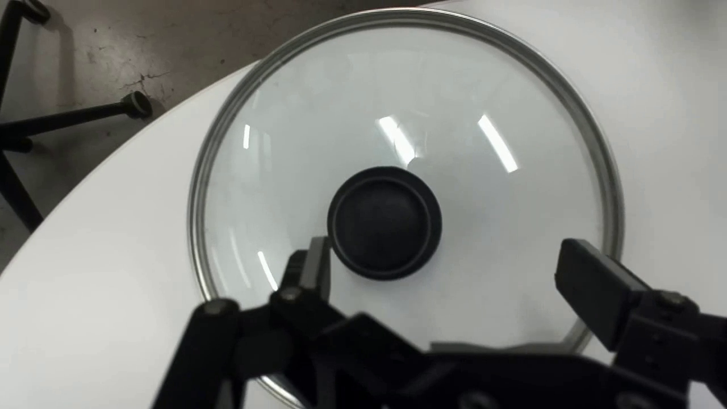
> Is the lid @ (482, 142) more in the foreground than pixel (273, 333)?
No
